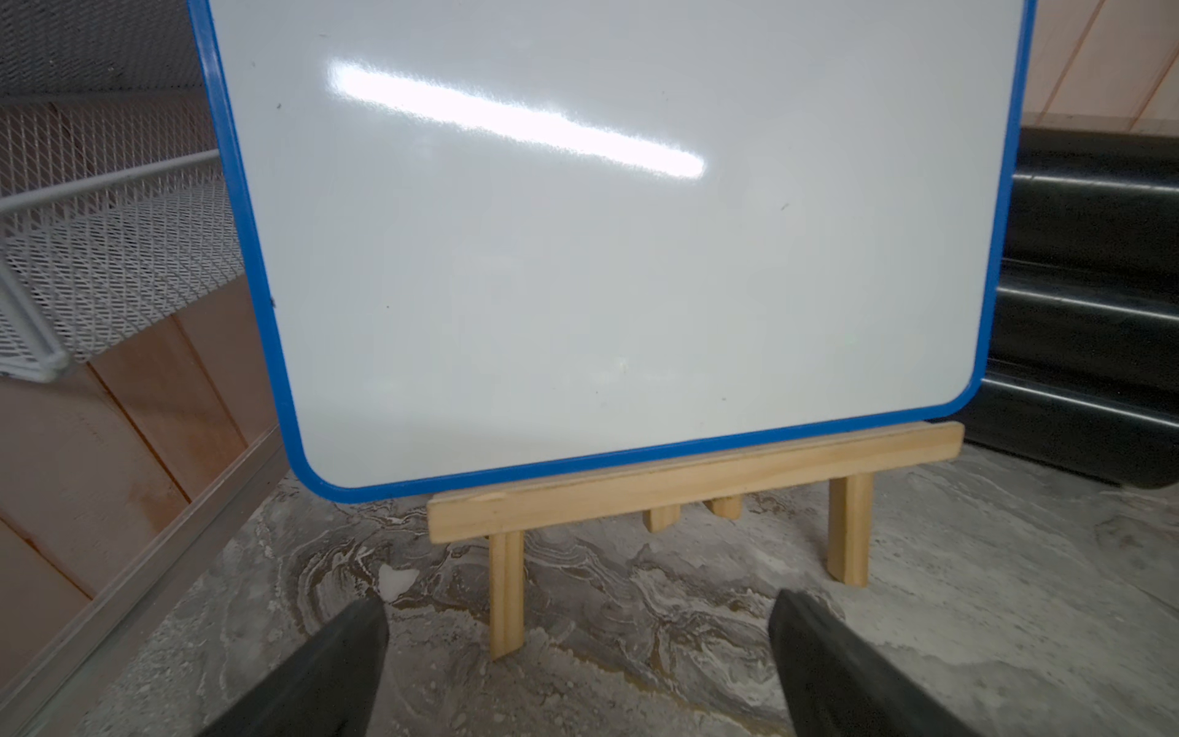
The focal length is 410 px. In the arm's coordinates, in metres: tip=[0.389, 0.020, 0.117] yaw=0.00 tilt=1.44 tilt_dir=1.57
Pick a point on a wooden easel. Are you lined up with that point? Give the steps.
Wooden easel: pixel (696, 479)
Spot straight below the gripper: below the picture
Gap right in the picture: about 0.045 m
Gap up in the picture: about 0.059 m
Picture right, in the arm's axes = (cos(yaw), sin(yaw)) = (cos(0.00), sin(0.00)) = (1.000, 0.000)
Picture up, in the arm's axes = (-sin(yaw), cos(yaw)) = (0.000, 1.000)
Move = gap right * picture right + gap up * picture up = 0.045 * (1.000, 0.000) + 0.059 * (0.000, 1.000) = (0.045, 0.059) m
New position = tip + move = (0.389, 0.020) + (0.045, 0.059) = (0.434, 0.079) m
Length of the move = sqrt(0.045^2 + 0.059^2) = 0.074 m
Lined up (within 0.02 m)? 0.074 >= 0.02, so no
